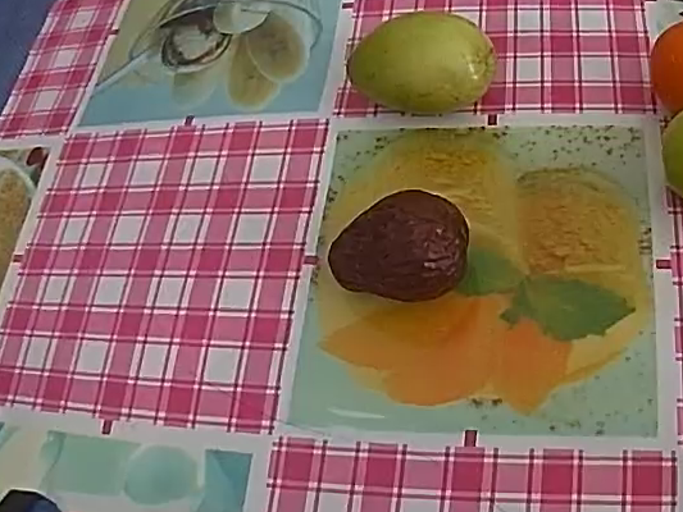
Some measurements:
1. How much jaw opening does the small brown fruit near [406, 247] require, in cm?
Probably around 4.0 cm.
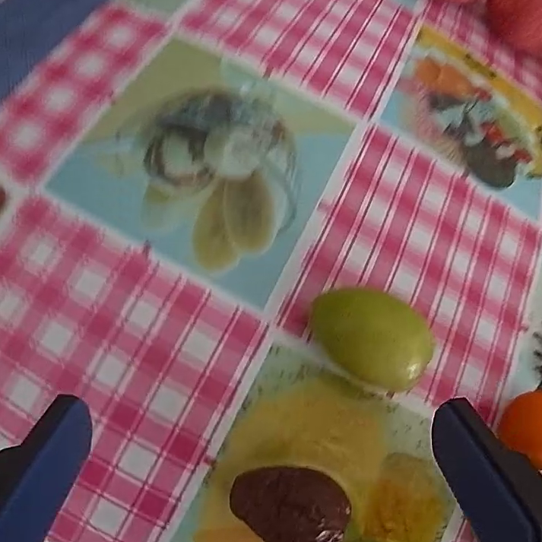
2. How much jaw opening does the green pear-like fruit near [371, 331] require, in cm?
Probably around 3.3 cm.
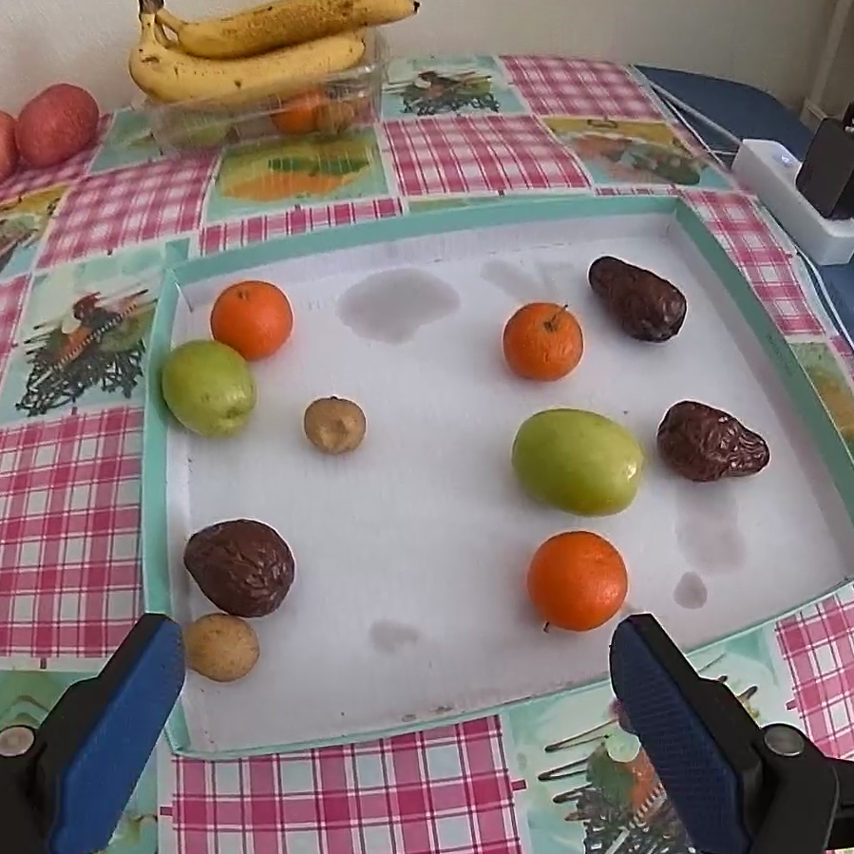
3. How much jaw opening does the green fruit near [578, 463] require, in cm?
Probably around 4.8 cm.
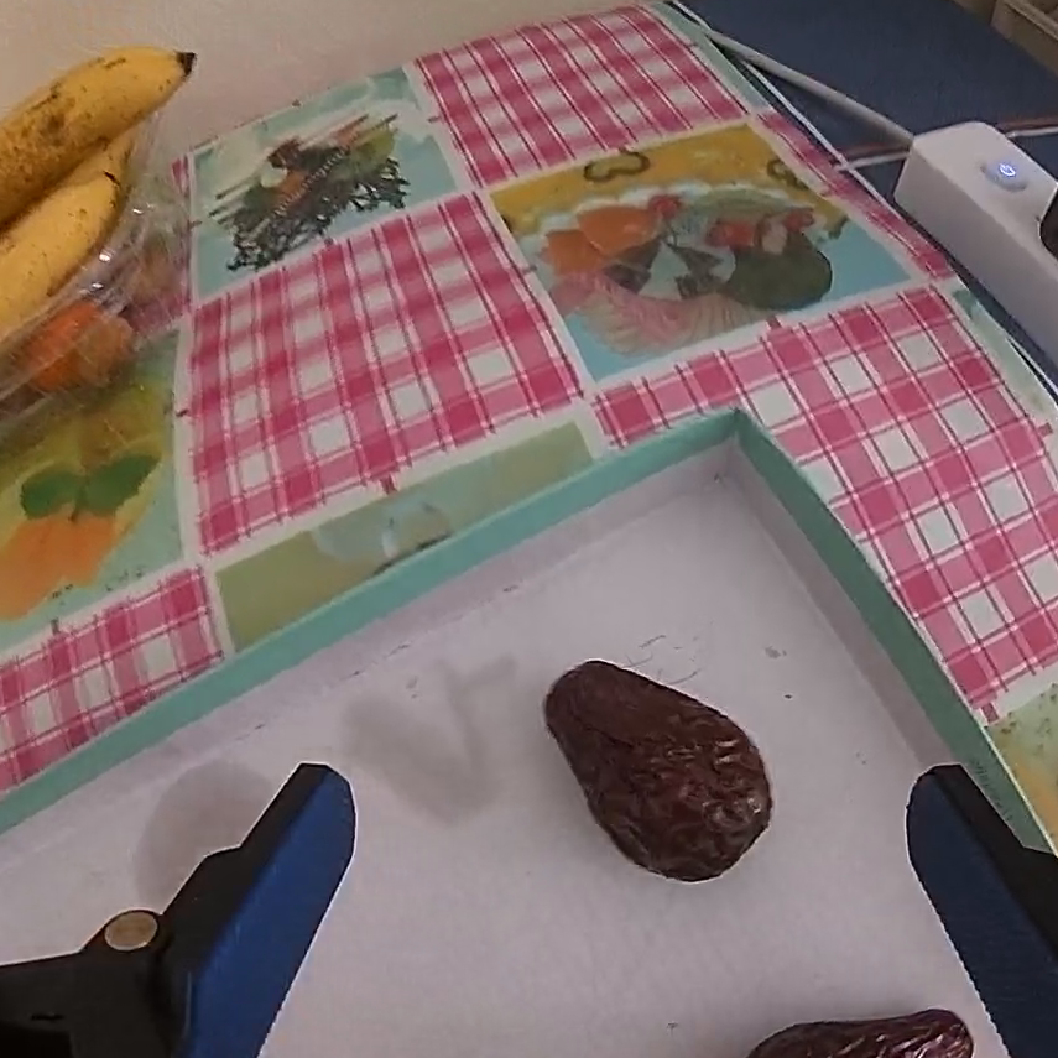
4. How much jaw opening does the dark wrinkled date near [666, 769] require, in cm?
Probably around 3.4 cm.
